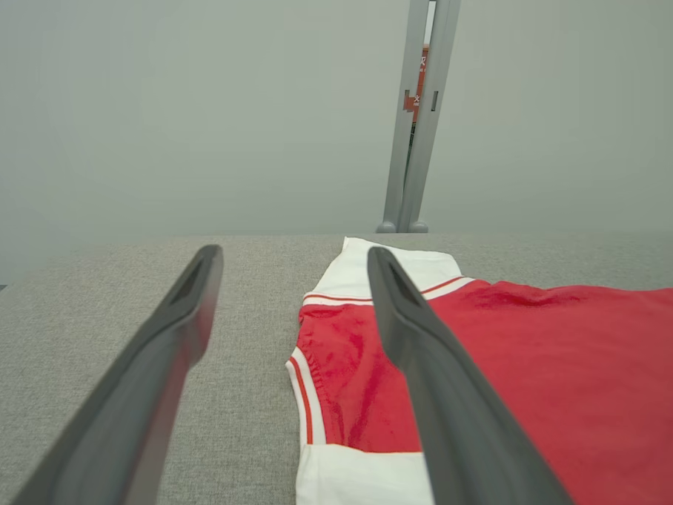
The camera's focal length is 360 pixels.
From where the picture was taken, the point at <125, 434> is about 5.6 cm away.
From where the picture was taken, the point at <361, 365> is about 25.4 cm away.
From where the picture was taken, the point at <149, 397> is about 6.2 cm away.
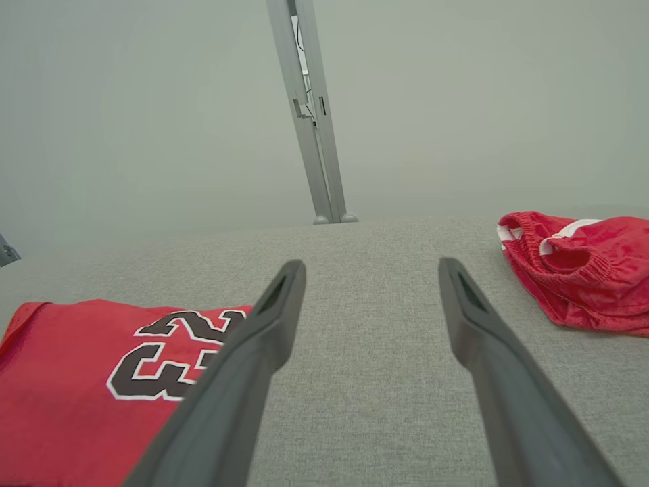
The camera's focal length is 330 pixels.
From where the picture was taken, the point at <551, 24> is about 51.7 cm away.
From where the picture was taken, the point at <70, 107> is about 78.7 cm away.
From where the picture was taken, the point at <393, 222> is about 45.7 cm away.
